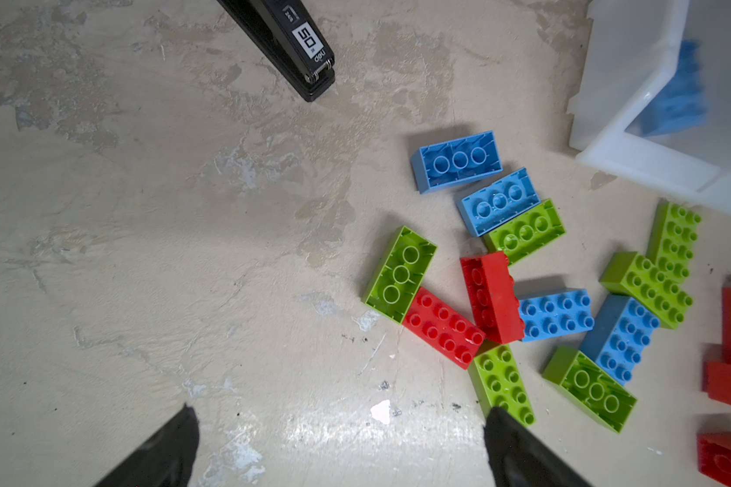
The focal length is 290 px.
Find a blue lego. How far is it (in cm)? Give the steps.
Location: (614, 343)
Endpoints: (602, 368), (639, 302)
Apparent size = sqrt((639 - 602)**2 + (368 - 302)**2) = 76 px
Physical size ~ 6.0 cm
Distance = focal length * physical size / apparent size = 290 * 6.0 / 76 = 22.9 cm
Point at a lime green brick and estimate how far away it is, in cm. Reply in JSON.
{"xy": [576, 376], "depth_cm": 24.3}
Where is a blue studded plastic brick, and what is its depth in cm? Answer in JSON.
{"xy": [507, 198], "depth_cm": 24.8}
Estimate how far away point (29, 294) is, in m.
0.21
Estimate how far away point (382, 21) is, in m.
0.25
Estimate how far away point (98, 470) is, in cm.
21.2
